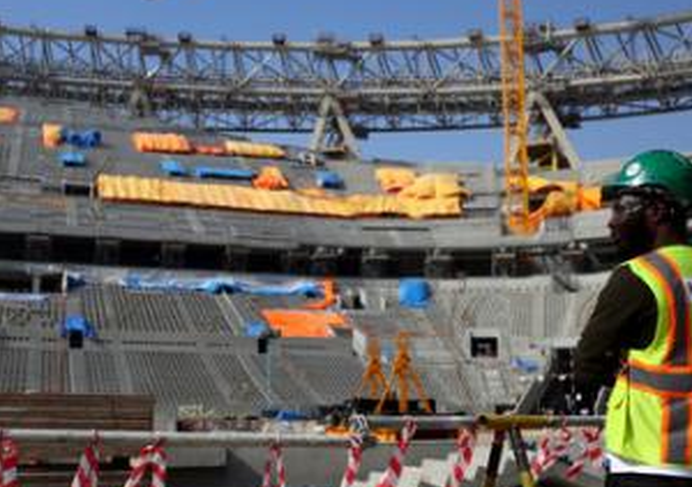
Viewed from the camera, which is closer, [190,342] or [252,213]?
[190,342]

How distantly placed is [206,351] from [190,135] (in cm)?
3341

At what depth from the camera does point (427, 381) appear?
30.8 m

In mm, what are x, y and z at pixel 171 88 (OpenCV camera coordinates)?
(-14307, -12452, 67912)

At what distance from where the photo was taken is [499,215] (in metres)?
52.3

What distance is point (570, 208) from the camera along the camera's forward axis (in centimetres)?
5128

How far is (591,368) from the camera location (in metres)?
2.97

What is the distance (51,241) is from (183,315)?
13293 mm

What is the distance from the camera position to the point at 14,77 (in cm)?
6760

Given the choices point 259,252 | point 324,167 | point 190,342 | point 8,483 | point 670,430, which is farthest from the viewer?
point 324,167

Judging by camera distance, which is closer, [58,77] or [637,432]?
[637,432]

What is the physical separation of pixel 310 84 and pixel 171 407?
156 ft

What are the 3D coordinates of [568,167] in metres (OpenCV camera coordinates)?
(16.38, -5.50, 64.16)

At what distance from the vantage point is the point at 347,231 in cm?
4850

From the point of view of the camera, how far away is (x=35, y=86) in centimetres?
6799

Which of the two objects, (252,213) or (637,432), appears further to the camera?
(252,213)

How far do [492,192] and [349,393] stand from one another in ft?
105

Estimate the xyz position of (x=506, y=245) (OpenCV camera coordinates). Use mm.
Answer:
(8843, 235, 47629)

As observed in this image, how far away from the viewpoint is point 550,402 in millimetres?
24337

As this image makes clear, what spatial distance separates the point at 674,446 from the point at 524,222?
48550mm

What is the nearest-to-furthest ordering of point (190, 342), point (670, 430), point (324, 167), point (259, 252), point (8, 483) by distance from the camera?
1. point (670, 430)
2. point (8, 483)
3. point (190, 342)
4. point (259, 252)
5. point (324, 167)

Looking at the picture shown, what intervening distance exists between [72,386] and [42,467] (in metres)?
13.3

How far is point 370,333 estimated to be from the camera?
113 feet
